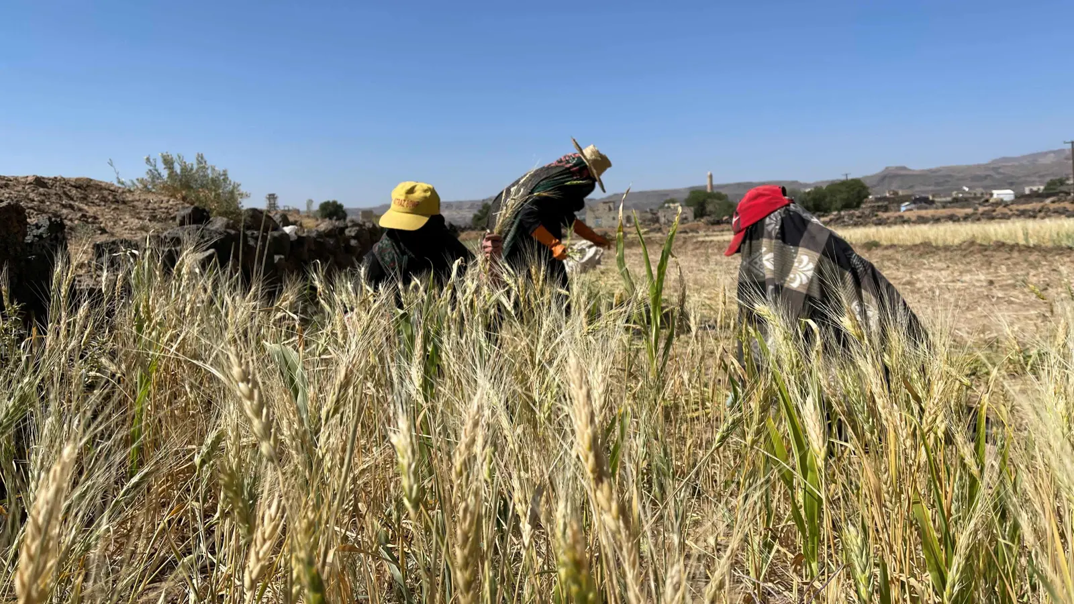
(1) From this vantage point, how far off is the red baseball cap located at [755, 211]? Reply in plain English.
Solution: I'd estimate 2.61 meters.
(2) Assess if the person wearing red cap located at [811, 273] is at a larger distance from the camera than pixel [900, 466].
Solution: Yes
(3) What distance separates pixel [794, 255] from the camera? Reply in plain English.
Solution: 2.46 meters.
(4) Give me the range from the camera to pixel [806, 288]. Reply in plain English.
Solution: Roughly 2.39 meters.
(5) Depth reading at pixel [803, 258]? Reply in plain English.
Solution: The depth is 2.43 meters.
